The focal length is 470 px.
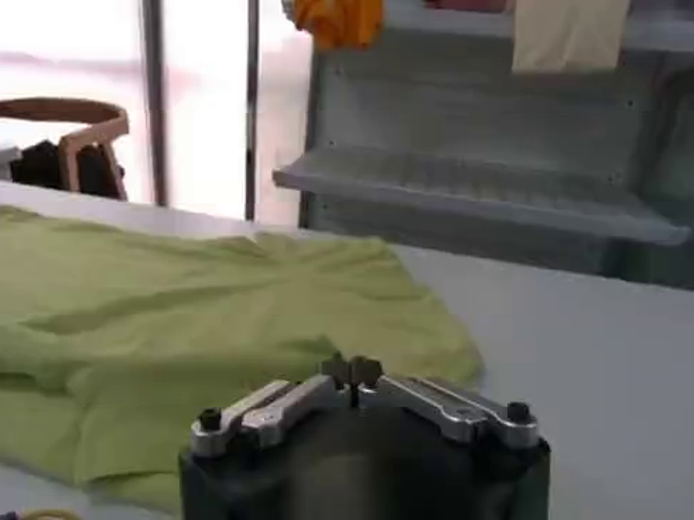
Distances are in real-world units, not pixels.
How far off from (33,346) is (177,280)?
0.430 feet

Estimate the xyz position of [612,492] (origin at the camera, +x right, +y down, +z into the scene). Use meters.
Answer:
(0.137, 0.120, 0.240)

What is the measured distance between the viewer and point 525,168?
51.96 inches

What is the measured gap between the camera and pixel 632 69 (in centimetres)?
119.7

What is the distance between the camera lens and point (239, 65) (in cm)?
161.9

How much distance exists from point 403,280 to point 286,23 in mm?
1349

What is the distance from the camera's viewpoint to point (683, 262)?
3.314ft

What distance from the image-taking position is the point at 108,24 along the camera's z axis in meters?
1.71

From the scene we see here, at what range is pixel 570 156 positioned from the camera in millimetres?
1297

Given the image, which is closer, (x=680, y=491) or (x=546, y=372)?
(x=680, y=491)

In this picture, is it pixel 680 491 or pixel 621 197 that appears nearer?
pixel 680 491

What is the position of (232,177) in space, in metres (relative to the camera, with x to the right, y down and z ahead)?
(-0.437, -0.314, 1.779)

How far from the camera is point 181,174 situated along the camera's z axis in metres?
1.83

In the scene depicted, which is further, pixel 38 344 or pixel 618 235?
pixel 618 235

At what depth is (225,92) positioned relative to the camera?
5.477 ft

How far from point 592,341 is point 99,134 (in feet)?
5.08

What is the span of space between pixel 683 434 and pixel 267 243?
384mm

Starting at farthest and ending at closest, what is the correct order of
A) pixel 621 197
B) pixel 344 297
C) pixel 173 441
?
1. pixel 621 197
2. pixel 344 297
3. pixel 173 441

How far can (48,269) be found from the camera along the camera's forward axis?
1.332ft

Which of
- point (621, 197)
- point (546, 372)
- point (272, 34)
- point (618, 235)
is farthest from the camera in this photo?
point (272, 34)

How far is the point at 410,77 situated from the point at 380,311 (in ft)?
3.55

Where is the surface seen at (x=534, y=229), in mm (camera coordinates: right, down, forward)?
(537, -86, 1349)

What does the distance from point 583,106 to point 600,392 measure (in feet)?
3.75
